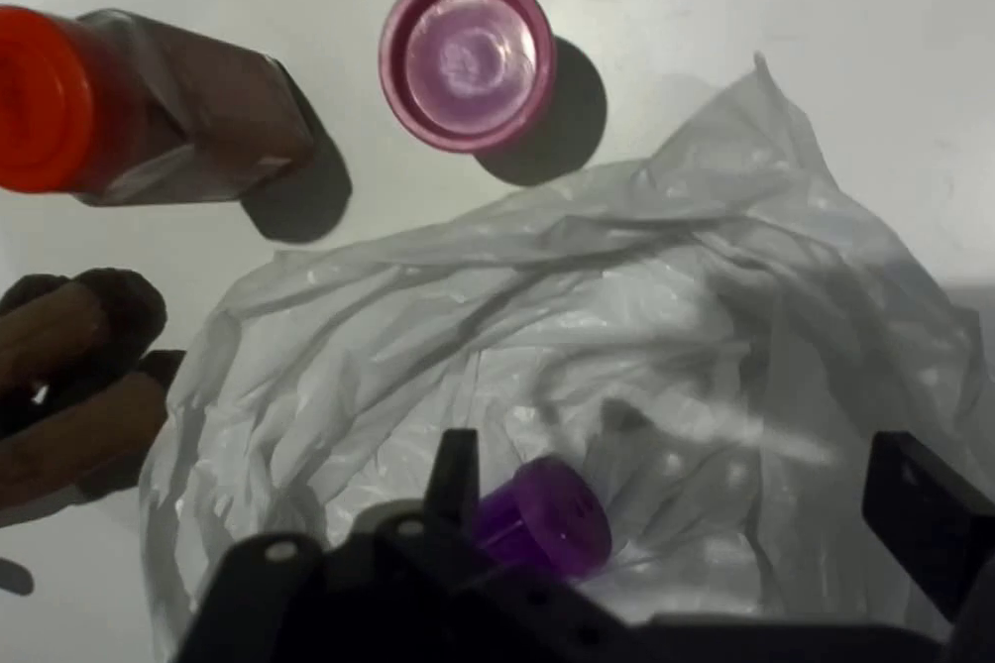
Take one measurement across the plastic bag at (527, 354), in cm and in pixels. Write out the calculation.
True size ≈ 25.1 cm
Opposite edges: (182, 368), (978, 338)
Size in pixels = √((978 - 182)² + (368 - 338)²) = 797 px
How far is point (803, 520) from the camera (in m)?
0.26
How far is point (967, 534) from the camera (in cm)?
12.5
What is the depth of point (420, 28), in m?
0.21
